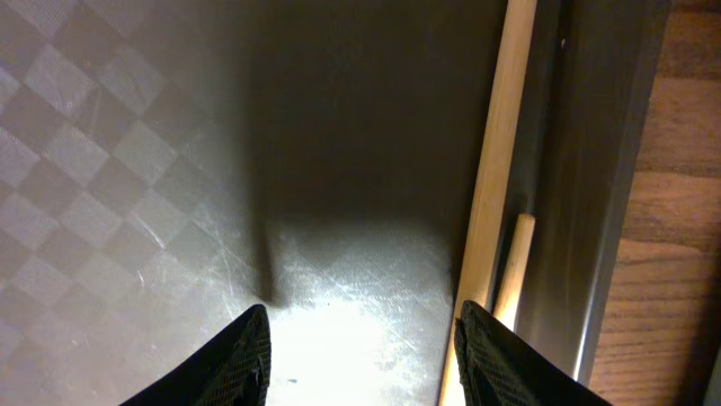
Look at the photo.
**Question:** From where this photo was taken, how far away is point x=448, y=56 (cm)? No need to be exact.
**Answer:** Roughly 9 cm.

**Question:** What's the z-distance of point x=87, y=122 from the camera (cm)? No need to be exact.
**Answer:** It's 9 cm away.

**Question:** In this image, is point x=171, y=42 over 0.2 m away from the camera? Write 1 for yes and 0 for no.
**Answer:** 0

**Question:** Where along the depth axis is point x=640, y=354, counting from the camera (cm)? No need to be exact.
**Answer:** Point x=640, y=354 sits about 12 cm away.

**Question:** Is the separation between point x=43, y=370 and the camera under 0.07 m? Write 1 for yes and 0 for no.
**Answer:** 0

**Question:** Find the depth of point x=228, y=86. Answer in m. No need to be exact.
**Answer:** It's about 0.09 m away.

